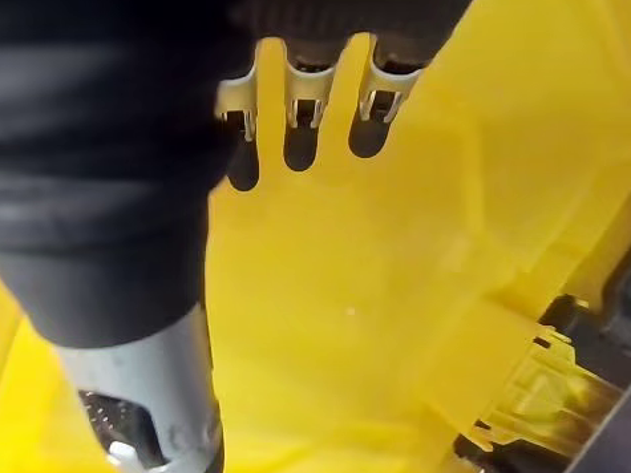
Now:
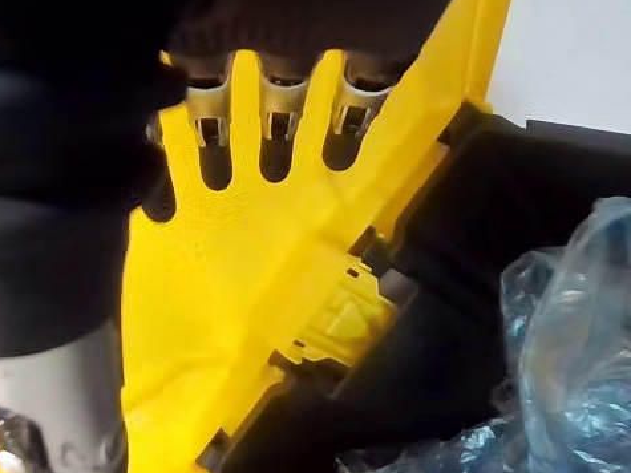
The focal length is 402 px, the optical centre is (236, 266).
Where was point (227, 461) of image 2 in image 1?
out of view
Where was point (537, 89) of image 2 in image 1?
out of view
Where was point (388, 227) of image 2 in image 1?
[593, 295]
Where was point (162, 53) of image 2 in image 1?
on the gripper
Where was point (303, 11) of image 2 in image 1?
on the gripper
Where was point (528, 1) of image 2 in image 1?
out of view
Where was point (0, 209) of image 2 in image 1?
on the gripper
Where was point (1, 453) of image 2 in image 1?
on the gripper
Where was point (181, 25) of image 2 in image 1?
on the gripper
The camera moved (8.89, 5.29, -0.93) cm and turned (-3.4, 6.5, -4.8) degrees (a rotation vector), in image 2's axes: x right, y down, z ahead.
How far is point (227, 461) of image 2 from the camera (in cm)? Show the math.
Match in image 1: out of view, so can't triangulate
Estimated depth ~ 32.7 cm
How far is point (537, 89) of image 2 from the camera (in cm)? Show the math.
Match in image 1: out of view, so can't triangulate
Estimated depth ~ 35.1 cm
